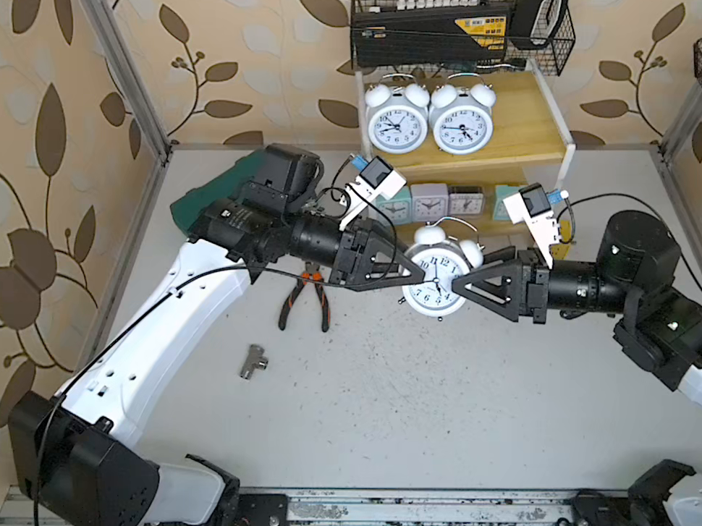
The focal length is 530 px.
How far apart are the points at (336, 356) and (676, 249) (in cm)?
58.5
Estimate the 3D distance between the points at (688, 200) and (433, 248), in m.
0.85
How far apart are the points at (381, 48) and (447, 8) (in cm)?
12.2
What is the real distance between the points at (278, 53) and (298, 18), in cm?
9.0
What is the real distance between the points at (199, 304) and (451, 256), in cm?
27.7
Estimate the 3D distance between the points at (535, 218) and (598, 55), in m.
0.61
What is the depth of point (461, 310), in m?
0.61
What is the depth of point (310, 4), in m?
0.99
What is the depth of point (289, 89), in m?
1.14
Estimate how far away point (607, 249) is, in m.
0.54
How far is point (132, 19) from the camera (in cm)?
101.9
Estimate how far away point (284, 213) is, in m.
0.57
